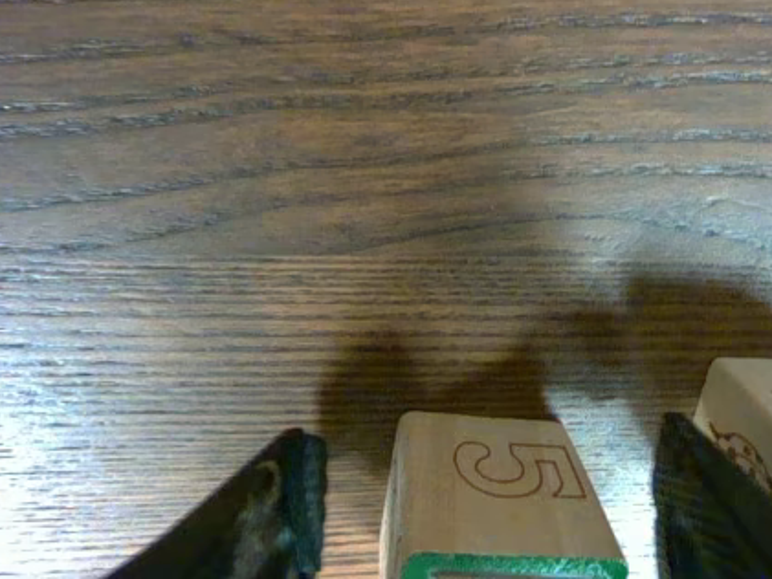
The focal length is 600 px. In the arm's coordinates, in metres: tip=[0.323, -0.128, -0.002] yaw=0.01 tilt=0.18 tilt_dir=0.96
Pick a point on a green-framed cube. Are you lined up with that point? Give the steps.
Green-framed cube: pixel (496, 480)
Where the gripper would land: (463, 460)
Gap right in the image ≈ 0.004 m
Gap up in the image ≈ 0.005 m (measured in the arm's xy plane; from this camera angle, the point appears below the landing spot)
Image right, in the arm's axes = (cos(yaw), sin(yaw)) = (cos(0.01), sin(0.01)) = (1.000, 0.010)
Image up, in the arm's axes = (-sin(yaw), cos(yaw)) = (-0.010, 1.000)
Move = gap right * image right + gap up * image up = 0.004 * (1.000, 0.010) + 0.005 * (-0.010, 1.000) = (0.004, 0.005) m
Goal = tip + move = (0.323, -0.128) + (0.004, 0.005) = (0.327, -0.123) m
Distance to move = sqrt(0.004^2 + 0.005^2) = 0.006 m
Lined up (within 0.02 m)? 0.006 < 0.02, so yes
